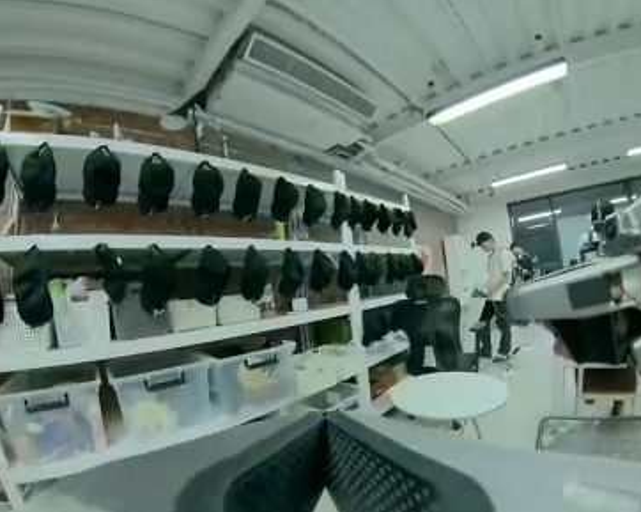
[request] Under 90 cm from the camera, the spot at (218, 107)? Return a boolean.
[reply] false
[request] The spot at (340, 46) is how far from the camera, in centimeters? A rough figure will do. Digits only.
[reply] 174
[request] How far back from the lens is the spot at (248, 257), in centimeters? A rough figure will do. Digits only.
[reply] 128
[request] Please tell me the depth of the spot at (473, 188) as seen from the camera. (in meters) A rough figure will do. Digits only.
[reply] 4.74
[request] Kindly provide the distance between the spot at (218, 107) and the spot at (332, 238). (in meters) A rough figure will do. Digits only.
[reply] 1.42
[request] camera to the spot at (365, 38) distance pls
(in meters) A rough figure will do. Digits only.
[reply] 1.66
